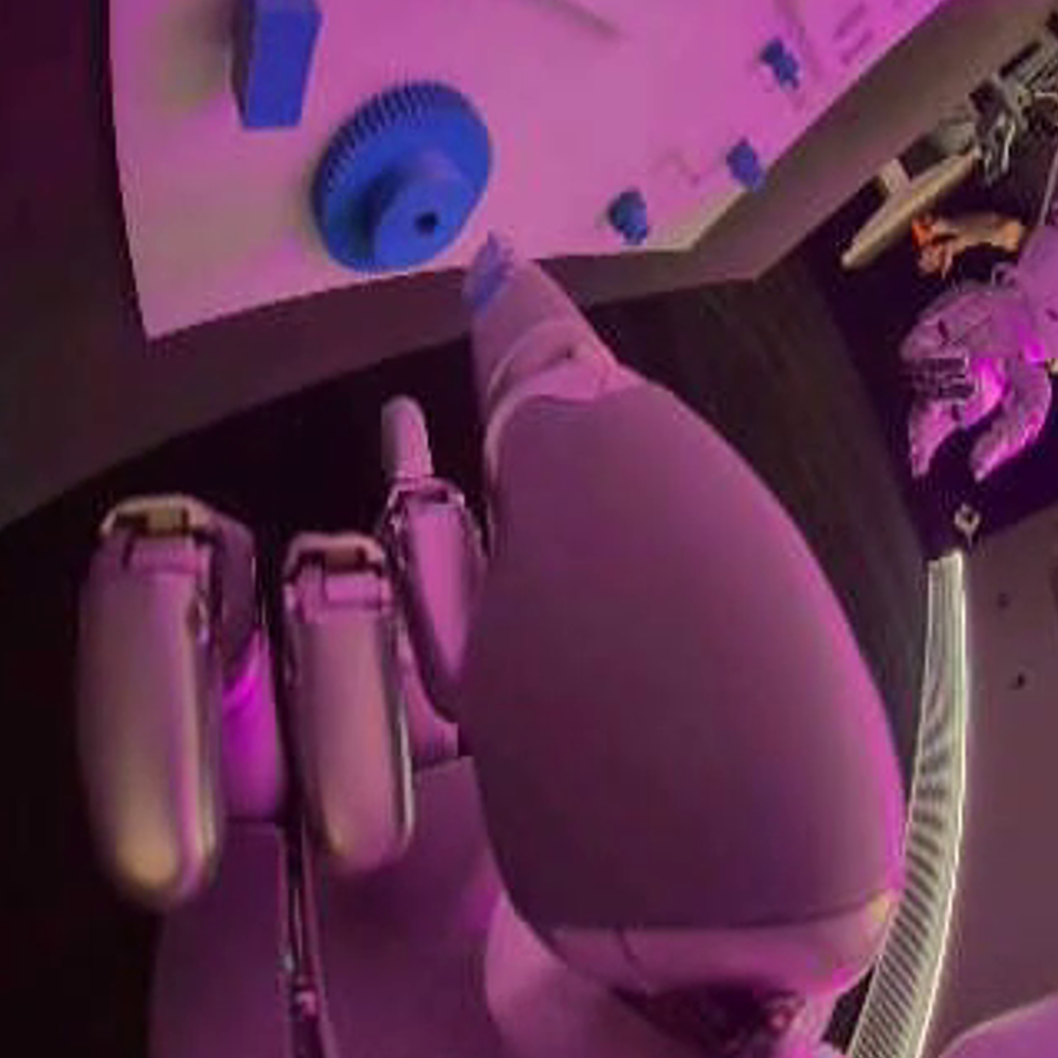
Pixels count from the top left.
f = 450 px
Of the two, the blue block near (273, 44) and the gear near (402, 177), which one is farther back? I think the gear.
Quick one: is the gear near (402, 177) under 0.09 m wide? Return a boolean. True
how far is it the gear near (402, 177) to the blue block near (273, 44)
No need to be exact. Straight line: 6 cm.
